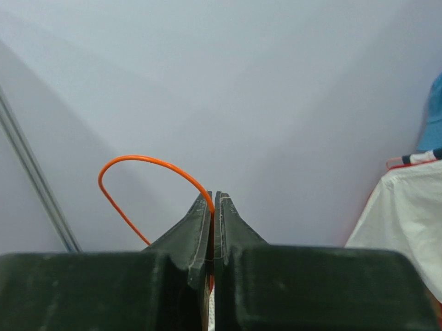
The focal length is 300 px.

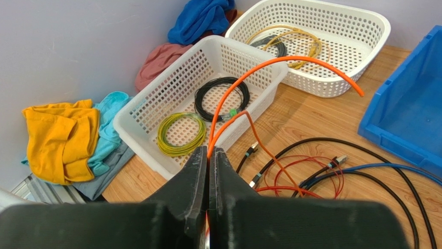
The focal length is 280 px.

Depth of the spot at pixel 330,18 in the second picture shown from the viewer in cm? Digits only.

71.5

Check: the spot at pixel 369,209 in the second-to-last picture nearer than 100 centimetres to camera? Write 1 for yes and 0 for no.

1

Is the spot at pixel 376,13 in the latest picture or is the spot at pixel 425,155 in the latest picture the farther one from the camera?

spot at pixel 376,13 in the latest picture

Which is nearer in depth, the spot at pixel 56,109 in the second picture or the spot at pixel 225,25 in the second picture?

spot at pixel 56,109 in the second picture

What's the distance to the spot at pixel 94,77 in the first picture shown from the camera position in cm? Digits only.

68.4

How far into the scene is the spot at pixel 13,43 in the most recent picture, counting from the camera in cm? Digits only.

59.0

